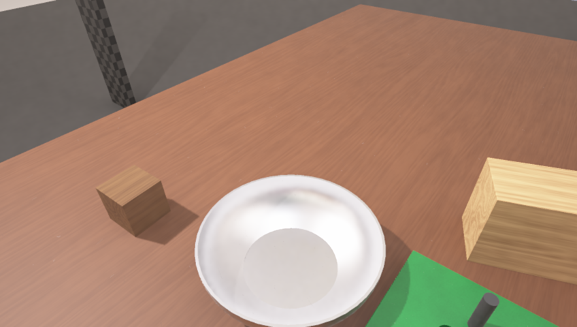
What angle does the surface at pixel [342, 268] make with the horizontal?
27 degrees.
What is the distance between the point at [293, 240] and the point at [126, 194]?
167 mm.
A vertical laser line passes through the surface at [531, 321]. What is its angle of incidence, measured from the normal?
0 degrees.
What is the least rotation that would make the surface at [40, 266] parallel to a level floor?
0 degrees.
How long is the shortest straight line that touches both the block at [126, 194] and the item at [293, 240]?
69 mm.
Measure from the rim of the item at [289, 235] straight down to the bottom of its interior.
40 mm.
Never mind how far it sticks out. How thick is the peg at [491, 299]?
10 mm.
